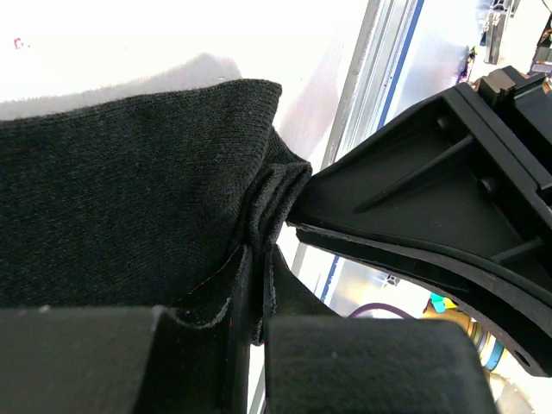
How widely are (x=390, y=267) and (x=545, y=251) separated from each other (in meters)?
0.06

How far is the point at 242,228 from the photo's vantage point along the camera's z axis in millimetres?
131

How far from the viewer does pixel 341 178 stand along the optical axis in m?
0.14

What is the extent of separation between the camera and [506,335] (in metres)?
0.13

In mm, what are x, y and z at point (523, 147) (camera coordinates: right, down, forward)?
(79, -20, 106)

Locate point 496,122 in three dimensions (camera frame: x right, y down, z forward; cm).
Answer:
(7.4, -2.9, 11.1)

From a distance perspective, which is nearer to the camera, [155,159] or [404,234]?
[155,159]

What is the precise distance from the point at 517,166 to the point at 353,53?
111mm

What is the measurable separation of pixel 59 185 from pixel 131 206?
0.064ft

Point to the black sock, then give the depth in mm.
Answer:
(129,190), 86 mm

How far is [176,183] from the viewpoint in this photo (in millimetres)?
98

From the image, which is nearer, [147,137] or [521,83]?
[147,137]

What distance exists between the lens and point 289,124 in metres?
0.15

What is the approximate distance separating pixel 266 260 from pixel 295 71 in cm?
8.0

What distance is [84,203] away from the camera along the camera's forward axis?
3.03 inches

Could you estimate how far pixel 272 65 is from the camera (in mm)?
127

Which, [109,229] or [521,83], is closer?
[109,229]

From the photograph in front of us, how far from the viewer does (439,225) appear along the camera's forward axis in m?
0.12
